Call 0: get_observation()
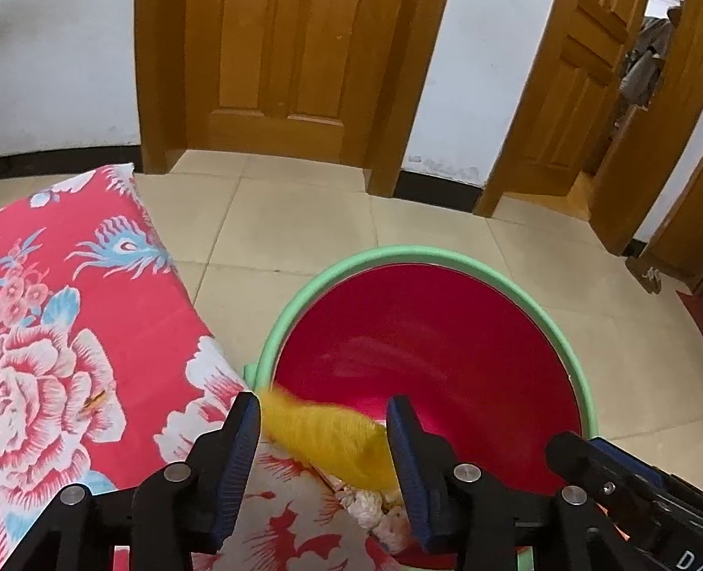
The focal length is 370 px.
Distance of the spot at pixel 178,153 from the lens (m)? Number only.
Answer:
1.32
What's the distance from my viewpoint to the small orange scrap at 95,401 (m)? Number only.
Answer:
0.14
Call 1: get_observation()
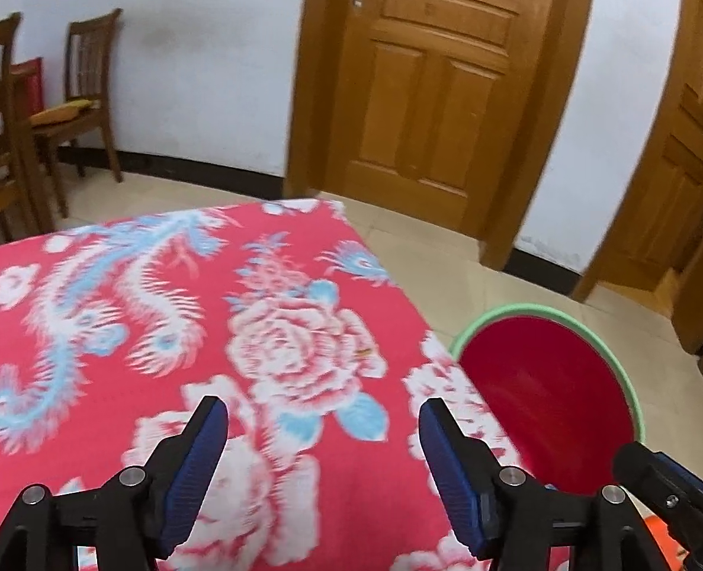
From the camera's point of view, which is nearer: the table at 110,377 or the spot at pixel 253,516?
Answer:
spot at pixel 253,516
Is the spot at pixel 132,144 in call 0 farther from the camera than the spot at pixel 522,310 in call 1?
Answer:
Yes.
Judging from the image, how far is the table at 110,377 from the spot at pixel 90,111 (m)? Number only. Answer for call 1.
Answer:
1.73
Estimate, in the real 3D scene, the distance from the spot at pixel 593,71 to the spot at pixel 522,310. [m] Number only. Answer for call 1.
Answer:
1.12
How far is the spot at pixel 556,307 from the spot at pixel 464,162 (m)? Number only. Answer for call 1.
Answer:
0.71
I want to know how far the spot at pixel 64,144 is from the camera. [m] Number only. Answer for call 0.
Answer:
1.09
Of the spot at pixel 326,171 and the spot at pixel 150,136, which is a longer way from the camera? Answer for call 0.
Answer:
spot at pixel 326,171
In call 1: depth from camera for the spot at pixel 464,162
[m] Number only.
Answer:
1.45
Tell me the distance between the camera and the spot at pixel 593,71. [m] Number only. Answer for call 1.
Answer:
0.89
